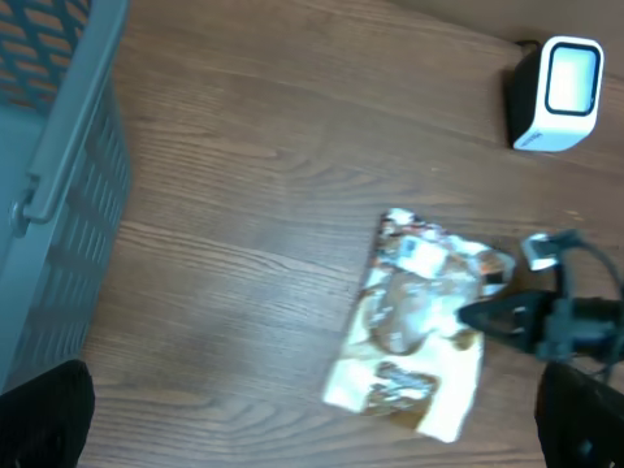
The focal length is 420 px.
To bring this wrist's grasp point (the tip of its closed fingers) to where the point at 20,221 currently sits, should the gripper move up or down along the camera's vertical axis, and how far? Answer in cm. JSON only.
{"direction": "up", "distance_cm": 4.0}

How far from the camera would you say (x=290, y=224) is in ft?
1.620

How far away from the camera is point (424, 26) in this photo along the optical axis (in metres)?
0.584

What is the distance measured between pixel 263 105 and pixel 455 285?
32.2 cm

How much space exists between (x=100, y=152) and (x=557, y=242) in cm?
43.7

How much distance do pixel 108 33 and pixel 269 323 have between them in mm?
329

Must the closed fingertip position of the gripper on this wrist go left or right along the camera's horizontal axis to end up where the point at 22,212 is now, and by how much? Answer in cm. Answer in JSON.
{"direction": "left", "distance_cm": 14.5}

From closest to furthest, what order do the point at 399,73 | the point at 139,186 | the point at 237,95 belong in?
the point at 139,186
the point at 237,95
the point at 399,73

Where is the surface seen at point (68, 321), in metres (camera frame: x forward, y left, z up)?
(0.339, 0.198, -0.071)

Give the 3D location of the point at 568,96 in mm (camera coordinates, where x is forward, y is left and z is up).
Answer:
(520, -318, 170)

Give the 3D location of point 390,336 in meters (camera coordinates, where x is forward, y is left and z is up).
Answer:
(0.490, -0.091, -0.118)

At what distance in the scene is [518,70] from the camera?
0.560m

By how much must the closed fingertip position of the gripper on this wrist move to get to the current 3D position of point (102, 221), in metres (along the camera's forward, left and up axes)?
(0.272, 0.182, 0.045)

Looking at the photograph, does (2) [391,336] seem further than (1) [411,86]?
No

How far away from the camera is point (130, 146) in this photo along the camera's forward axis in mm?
475

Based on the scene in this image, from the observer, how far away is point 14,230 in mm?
213

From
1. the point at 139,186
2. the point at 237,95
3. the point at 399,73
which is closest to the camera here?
the point at 139,186

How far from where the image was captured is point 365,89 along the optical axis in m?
0.548

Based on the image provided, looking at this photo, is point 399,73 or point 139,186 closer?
point 139,186

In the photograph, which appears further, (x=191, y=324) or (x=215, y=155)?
(x=215, y=155)

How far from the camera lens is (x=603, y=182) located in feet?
1.951

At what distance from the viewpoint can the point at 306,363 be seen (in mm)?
467

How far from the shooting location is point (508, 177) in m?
0.564

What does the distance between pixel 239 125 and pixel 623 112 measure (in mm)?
565

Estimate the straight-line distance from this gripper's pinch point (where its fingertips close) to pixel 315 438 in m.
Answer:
0.405

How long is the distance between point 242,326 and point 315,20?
401 millimetres

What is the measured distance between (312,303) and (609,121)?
517mm
